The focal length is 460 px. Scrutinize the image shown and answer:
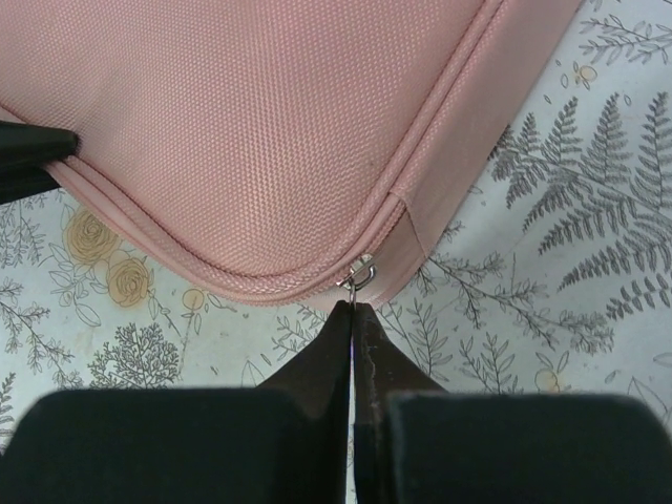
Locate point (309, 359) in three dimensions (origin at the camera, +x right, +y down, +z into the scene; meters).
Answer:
(-0.006, 0.023, 0.096)

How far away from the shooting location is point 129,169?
15.0 cm

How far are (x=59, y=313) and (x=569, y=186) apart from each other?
0.278 metres

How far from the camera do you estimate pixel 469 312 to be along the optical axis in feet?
0.664

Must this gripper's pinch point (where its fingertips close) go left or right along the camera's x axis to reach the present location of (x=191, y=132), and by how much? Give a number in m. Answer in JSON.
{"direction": "left", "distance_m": 0.049}

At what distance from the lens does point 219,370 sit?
9.03 inches

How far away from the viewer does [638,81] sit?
0.203 m

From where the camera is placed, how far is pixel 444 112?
127 millimetres

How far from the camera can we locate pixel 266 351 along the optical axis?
225mm

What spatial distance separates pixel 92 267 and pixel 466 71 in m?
0.229

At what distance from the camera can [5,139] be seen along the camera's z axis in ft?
0.497

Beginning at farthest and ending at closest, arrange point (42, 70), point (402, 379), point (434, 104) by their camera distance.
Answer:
1. point (42, 70)
2. point (434, 104)
3. point (402, 379)

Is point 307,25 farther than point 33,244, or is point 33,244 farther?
point 33,244

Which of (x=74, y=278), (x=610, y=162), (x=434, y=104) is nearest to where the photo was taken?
(x=434, y=104)

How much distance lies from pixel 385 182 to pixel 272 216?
33 millimetres

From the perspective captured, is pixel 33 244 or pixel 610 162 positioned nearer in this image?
pixel 610 162

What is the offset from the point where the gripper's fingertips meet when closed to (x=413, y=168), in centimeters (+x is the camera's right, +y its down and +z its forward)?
(1.6, -4.3, -2.3)

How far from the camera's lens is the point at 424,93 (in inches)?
4.98

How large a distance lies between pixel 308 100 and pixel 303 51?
0.014m

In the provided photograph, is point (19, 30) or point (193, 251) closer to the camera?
point (193, 251)

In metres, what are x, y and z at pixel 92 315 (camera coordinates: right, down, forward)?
(-0.135, 0.035, 0.256)

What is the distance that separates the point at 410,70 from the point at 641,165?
0.445 ft

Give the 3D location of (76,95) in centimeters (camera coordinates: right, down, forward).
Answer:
(-9.0, -5.4, 16.0)

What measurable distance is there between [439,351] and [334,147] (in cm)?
11.6

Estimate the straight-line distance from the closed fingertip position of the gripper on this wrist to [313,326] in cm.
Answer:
7.6

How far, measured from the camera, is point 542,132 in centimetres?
21.0

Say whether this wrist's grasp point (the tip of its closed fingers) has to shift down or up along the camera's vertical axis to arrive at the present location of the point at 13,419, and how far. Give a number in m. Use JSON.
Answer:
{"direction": "down", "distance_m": 0.073}
